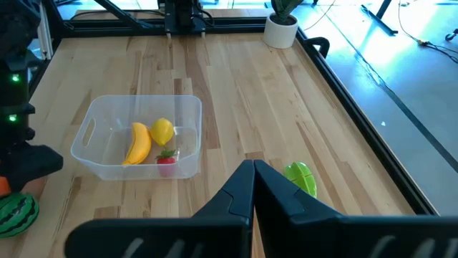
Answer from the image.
(1) hmm, the strawberry... left of my hand or right? Answer in a sentence.
Solution: To grasp the strawberry, the jaws have to slide left.
(2) what's the forward distance to the yellow banana at (140,145) from the fingertips along the gripper's axis
Answer in a sentence.
Solution: Along the gripper's pointing direction, the yellow banana at (140,145) lies ahead of the fingertips by 28.9 cm.
(3) Please say if the yellow banana at (140,145) is on the left or right of the tool. Answer in a sentence.
Solution: The yellow banana at (140,145) is positioned to the gripper's left.
(4) What is the forward (approach-axis) distance from the jaw tips to the strawberry? Answer in a sentence.
Solution: The fingertips would come level with the strawberry after a forward move of 28.4 cm.
